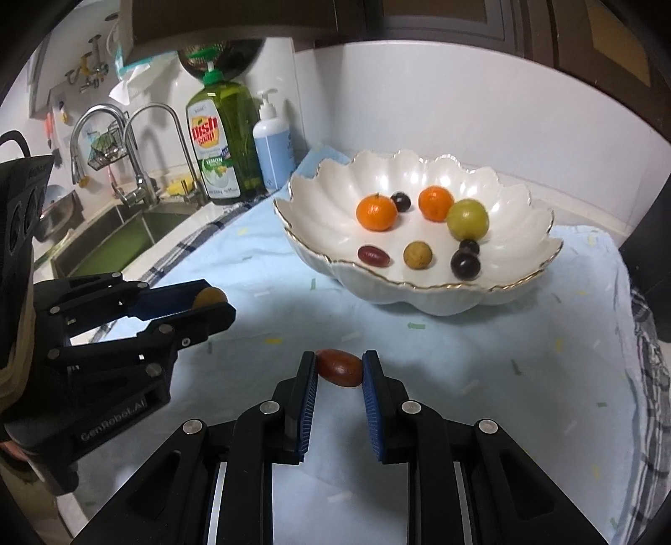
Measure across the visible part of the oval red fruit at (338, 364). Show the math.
Real size ~ 1.8 cm
Endpoints: (338, 349), (338, 385)
Size in the image = 385 - 349 = 36 px
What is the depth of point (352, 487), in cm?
11.7
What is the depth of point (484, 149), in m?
0.287
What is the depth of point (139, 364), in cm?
8.2
